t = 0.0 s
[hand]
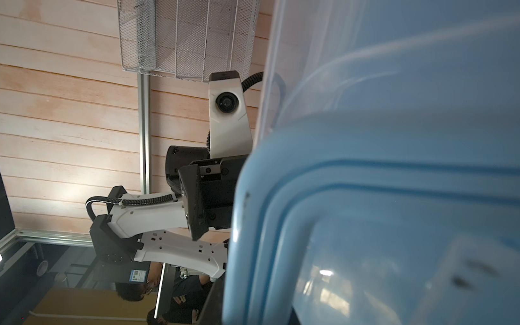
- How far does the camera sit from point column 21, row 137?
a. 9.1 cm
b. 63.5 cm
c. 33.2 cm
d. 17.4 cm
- b
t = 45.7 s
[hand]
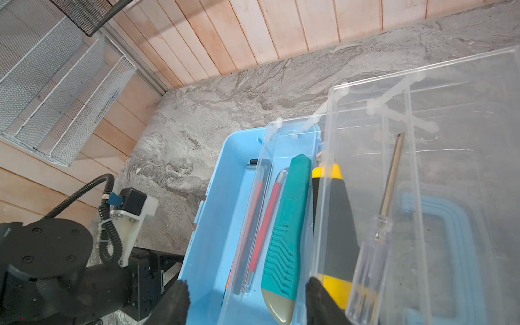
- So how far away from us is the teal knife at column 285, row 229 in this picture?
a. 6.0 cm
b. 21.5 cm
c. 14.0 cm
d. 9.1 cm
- b
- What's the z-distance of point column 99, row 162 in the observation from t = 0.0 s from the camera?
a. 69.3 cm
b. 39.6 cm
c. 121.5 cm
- a
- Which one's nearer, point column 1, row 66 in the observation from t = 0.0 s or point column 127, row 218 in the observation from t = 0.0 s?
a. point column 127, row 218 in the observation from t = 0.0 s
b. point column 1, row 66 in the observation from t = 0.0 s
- a
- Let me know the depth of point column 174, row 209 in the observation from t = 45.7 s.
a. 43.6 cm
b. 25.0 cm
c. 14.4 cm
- a
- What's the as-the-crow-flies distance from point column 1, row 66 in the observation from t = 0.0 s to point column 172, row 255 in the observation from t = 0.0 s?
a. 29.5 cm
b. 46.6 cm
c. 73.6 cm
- c
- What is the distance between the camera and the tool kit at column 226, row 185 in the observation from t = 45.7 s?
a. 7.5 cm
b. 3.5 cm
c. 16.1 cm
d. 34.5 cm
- d
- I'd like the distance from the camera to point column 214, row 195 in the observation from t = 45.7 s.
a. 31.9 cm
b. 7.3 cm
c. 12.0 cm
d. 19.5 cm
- a
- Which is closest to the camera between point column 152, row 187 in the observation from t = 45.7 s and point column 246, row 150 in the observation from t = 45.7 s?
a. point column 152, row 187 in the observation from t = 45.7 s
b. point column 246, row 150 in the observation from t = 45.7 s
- b
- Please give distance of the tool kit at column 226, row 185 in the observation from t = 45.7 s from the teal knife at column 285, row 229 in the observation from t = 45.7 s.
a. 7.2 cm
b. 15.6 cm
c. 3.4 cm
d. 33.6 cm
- b
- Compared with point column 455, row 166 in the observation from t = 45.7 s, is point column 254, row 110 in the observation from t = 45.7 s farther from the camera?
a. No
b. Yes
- b
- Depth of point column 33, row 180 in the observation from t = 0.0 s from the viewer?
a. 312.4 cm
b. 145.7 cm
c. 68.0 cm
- c
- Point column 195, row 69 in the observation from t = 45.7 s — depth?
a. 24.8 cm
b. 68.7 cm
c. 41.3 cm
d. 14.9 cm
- b
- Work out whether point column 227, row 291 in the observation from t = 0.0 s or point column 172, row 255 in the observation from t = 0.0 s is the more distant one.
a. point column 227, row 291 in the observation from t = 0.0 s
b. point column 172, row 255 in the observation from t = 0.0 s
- b
